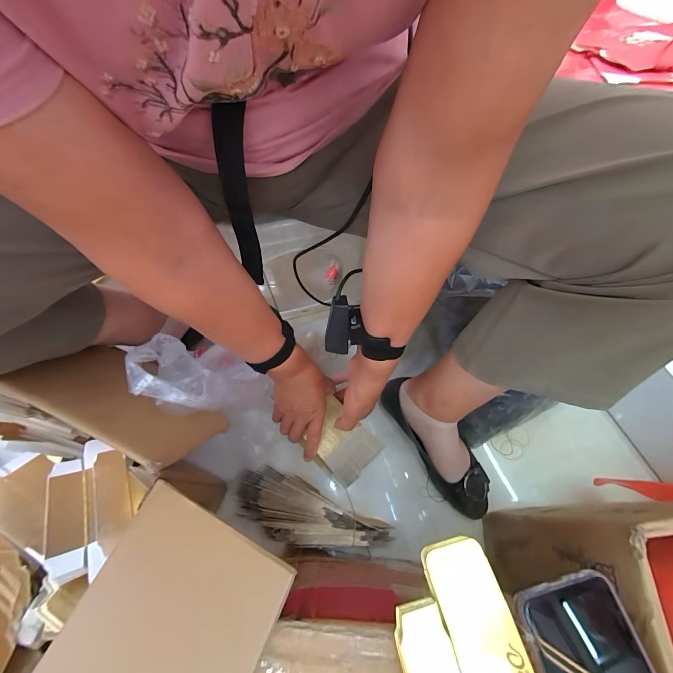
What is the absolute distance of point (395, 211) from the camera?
0.868ft

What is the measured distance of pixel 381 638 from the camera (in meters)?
0.23

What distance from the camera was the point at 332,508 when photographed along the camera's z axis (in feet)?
1.53

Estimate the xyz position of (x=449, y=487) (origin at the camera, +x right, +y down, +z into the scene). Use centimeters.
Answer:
(18.0, 24.2, 50.6)

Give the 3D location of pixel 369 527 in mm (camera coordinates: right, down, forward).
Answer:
(48, 277, 458)

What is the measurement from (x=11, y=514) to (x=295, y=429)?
34.9 cm

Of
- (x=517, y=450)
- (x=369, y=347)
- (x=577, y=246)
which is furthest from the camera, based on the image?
(x=517, y=450)

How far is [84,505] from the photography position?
379 mm

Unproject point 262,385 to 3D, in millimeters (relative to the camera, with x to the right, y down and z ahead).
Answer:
(-127, 83, 537)

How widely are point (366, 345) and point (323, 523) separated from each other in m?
0.27

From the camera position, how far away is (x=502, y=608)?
0.22 m

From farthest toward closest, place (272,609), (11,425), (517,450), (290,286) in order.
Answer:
(290,286)
(517,450)
(11,425)
(272,609)

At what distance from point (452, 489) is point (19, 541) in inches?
22.15

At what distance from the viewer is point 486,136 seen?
189 mm

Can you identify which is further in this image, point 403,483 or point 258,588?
point 403,483

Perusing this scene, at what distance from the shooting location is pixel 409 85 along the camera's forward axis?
0.20 meters

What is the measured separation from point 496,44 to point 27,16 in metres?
0.20

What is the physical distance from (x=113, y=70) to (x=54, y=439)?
0.55 metres

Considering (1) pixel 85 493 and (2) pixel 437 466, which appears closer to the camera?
(1) pixel 85 493

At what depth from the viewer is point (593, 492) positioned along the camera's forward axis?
55.8cm

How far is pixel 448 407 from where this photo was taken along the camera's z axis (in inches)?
18.62

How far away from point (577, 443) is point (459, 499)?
0.34m

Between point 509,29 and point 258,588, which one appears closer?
point 509,29
